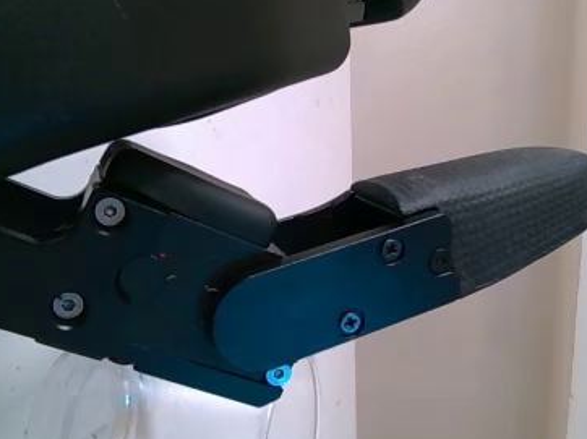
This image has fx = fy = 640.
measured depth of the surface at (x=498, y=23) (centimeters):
30.7
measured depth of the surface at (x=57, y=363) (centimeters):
13.8
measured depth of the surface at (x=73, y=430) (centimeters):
14.0
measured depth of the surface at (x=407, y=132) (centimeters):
33.1
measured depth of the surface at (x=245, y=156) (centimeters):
20.3
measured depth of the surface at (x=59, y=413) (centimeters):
13.6
